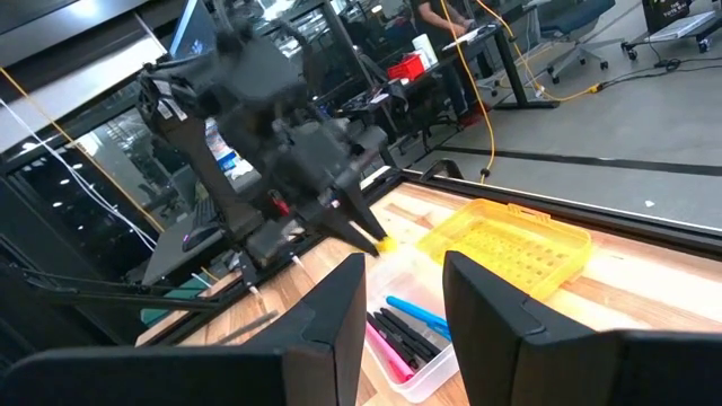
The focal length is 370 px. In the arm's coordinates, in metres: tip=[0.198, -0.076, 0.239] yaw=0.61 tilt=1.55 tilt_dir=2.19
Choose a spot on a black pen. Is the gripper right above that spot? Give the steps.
Black pen: pixel (395, 343)
Where the gripper would land: below the picture
Gap right in the picture ≈ -0.107 m
Gap up in the picture ≈ 0.245 m
Picture right, in the arm's axes = (cos(yaw), sin(yaw)) = (cos(0.61), sin(0.61)) = (0.820, 0.573)
Picture up, in the arm's axes = (-sin(yaw), cos(yaw)) = (-0.573, 0.820)
Move = gap right × picture right + gap up × picture up = -0.107 × (0.820, 0.573) + 0.245 × (-0.573, 0.820) = (-0.228, 0.140) m
Goal = tip + move = (0.198, -0.076) + (-0.228, 0.140) = (-0.030, 0.064) m
Distance to move = √((-0.228)² + 0.140²) = 0.268 m
Lined up (within 0.02 m)? 0.268 ≥ 0.02, so no
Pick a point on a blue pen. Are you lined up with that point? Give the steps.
Blue pen: pixel (434, 321)
Where the gripper would land: below the picture
Gap right in the picture ≈ -0.053 m
Gap up in the picture ≈ 0.243 m
Picture right, in the arm's axes = (cos(yaw), sin(yaw)) = (cos(0.61), sin(0.61)) = (0.820, 0.573)
Picture up, in the arm's axes = (-sin(yaw), cos(yaw)) = (-0.573, 0.820)
Move = gap right × picture right + gap up × picture up = -0.053 × (0.820, 0.573) + 0.243 × (-0.573, 0.820) = (-0.183, 0.169) m
Goal = tip + move = (0.198, -0.076) + (-0.183, 0.169) = (0.015, 0.093) m
Distance to move = √((-0.183)² + 0.169²) = 0.249 m
Lined up (within 0.02 m)? 0.249 ≥ 0.02, so no
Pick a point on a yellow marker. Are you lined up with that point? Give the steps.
Yellow marker: pixel (387, 246)
Where the gripper would land: below the picture
Gap right in the picture ≈ -0.051 m
Gap up in the picture ≈ 0.234 m
Picture right, in the arm's axes = (cos(yaw), sin(yaw)) = (cos(0.61), sin(0.61)) = (0.820, 0.573)
Picture up, in the arm's axes = (-sin(yaw), cos(yaw)) = (-0.573, 0.820)
Move = gap right × picture right + gap up × picture up = -0.051 × (0.820, 0.573) + 0.234 × (-0.573, 0.820) = (-0.176, 0.163) m
Goal = tip + move = (0.198, -0.076) + (-0.176, 0.163) = (0.022, 0.087) m
Distance to move = √((-0.176)² + 0.163²) = 0.240 m
Lined up (within 0.02 m)? 0.240 ≥ 0.02, so no
